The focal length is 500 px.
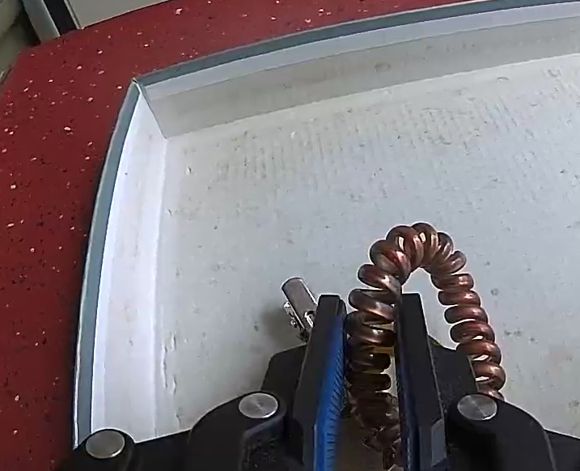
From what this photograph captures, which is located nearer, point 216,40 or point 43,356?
point 43,356

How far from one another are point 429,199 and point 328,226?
0.037m

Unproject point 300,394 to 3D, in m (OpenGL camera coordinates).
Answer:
(0.001, -0.027, -0.083)

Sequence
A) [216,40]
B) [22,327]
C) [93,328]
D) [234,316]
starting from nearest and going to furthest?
[93,328], [234,316], [22,327], [216,40]

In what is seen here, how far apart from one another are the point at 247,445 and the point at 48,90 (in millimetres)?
293

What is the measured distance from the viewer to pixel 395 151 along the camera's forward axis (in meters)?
0.187

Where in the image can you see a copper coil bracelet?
[448, 269]

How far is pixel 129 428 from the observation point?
13.6 cm

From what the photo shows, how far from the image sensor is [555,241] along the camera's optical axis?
0.148 meters

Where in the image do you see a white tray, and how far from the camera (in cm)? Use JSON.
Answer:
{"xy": [108, 212], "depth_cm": 16.3}

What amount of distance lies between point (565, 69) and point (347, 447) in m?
0.184

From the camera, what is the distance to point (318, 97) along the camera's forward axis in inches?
8.28

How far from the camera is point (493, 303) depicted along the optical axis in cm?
14.3

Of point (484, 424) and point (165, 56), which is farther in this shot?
point (165, 56)

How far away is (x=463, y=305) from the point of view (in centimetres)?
12.0

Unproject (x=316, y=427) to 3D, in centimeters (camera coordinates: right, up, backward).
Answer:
(0.3, -3.1, -7.6)

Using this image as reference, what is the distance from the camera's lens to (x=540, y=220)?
6.07 inches

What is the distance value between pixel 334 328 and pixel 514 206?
3.69 inches

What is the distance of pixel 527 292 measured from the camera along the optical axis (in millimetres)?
142
